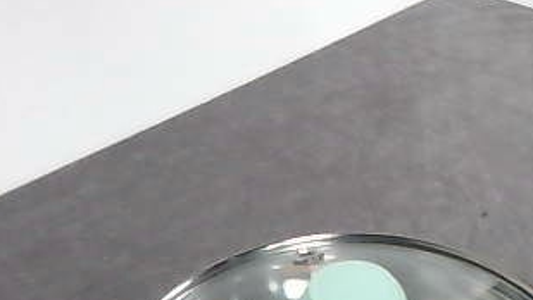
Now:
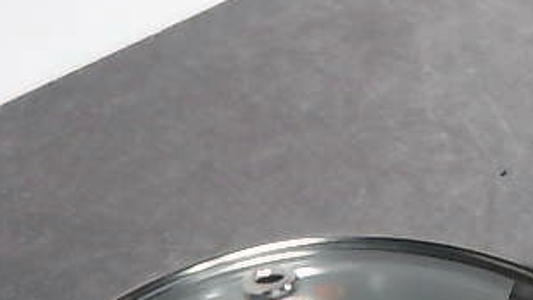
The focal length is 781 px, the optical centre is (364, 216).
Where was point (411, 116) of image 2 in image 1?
[412, 169]
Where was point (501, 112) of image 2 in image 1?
[485, 167]
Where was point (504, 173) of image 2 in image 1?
[484, 214]
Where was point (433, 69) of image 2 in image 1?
[432, 132]
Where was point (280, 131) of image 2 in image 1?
[306, 179]
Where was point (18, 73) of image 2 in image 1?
[98, 131]
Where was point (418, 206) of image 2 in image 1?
[414, 238]
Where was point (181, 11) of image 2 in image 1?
[228, 82]
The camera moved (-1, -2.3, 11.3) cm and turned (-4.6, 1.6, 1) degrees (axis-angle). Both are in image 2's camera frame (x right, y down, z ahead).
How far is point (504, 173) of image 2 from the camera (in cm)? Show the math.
Match in image 1: (484, 214)
Lens distortion: small
Corrected for the turn = (484, 214) rotated by (4.6, -1.6, -1) degrees = (462, 149)
Shift in x = 462 - 504 = -42 px
Pixels from centre = 462 - 364 = 98 px
Depth = (focal length * move right - pixels from centre * move ahead) / shift = (781 * (-1) - 98 * 11.3) / (-42) = (-781 - 1107.4) / (-42) = -1888.4 / (-42) = 45.0 cm
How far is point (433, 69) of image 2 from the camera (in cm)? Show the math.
Match in image 1: (432, 132)
Lens distortion: small
Corrected for the turn = (432, 132) rotated by (4.6, -1.6, -1) degrees = (409, 67)
Shift in x = 409 - 433 = -24 px
Pixels from centre = 409 - 364 = 45 px
Depth = (focal length * move right - pixels from centre * move ahead) / shift = (781 * (-1) - 45 * 11.3) / (-24) = (-781 - 508.5) / (-24) = -1289.5 / (-24) = 53.7 cm
